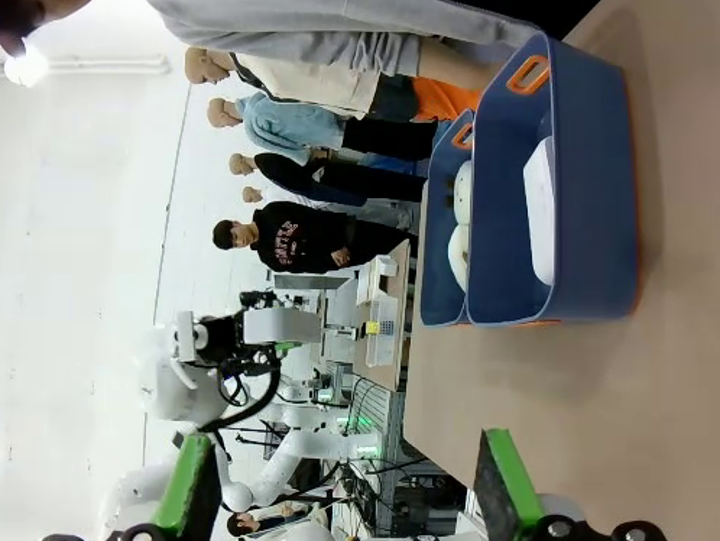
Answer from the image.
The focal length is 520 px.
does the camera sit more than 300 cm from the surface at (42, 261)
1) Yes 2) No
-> 1)
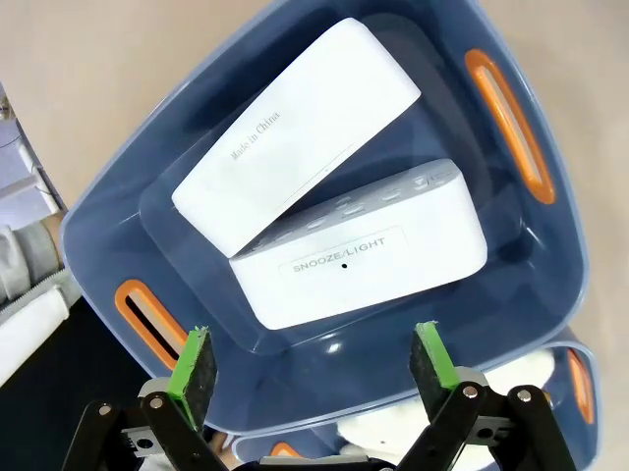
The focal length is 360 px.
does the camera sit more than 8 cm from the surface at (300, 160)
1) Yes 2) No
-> 1)
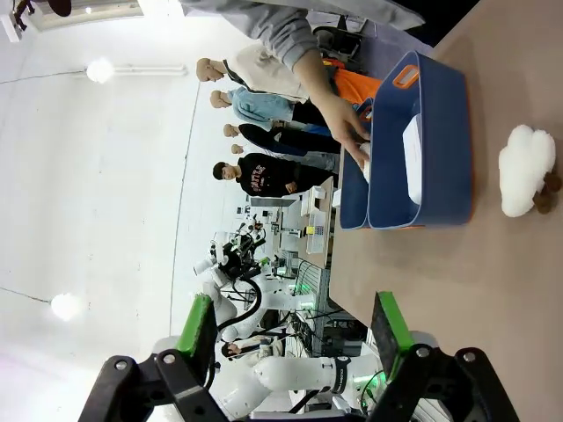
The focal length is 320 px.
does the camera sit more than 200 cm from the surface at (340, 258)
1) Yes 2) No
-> 2)
